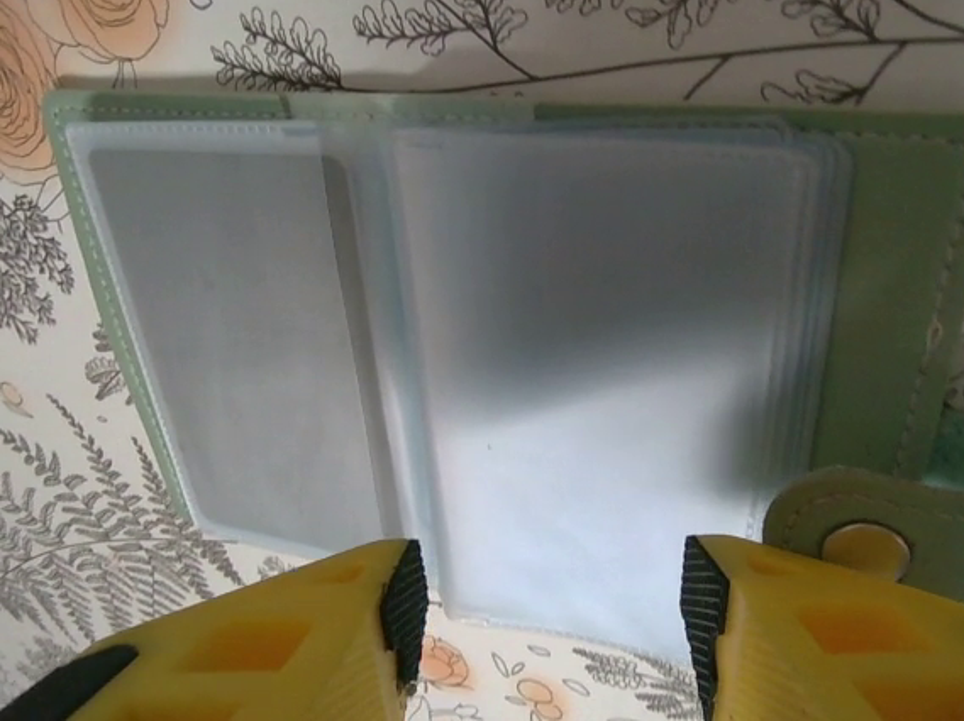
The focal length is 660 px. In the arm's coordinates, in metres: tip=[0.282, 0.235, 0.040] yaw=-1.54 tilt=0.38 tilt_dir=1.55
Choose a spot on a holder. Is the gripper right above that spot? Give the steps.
Holder: pixel (509, 349)
Where the gripper would land: (602, 473)
Offset right in the image ~ -0.015 m
Offset up in the image ~ 0.022 m
Image right, in the arm's axes = (cos(yaw), sin(yaw)) = (cos(-1.54), sin(-1.54)) = (0.031, -1.000)
Image up, in the arm's axes = (-sin(yaw), cos(yaw)) = (1.000, 0.031)
Move = offset right * image right + offset up * image up = -0.015 * (0.031, -1.000) + 0.022 * (1.000, 0.031) = (0.022, 0.016) m
New position = tip + move = (0.282, 0.235) + (0.022, 0.016) = (0.304, 0.251) m
Length of the move = sqrt(0.022**2 + 0.016**2) = 0.027 m
Lined up (within 0.02 m)? 0.027 >= 0.02, so no
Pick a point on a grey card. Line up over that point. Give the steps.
Grey card: pixel (221, 332)
Where the gripper would land: (602, 473)
Offset right in the image ~ -0.075 m
Offset up in the image ~ 0.017 m
Image right, in the arm's axes = (cos(yaw), sin(yaw)) = (cos(-1.54), sin(-1.54)) = (0.031, -1.000)
Image up, in the arm's axes = (-sin(yaw), cos(yaw)) = (1.000, 0.031)
Move = offset right * image right + offset up * image up = -0.075 * (0.031, -1.000) + 0.017 * (1.000, 0.031) = (0.015, 0.076) m
New position = tip + move = (0.282, 0.235) + (0.015, 0.076) = (0.297, 0.311) m
Length of the move = sqrt(0.015**2 + 0.076**2) = 0.077 m
Lined up already (within 0.02 m)? 0.077 >= 0.02, so no
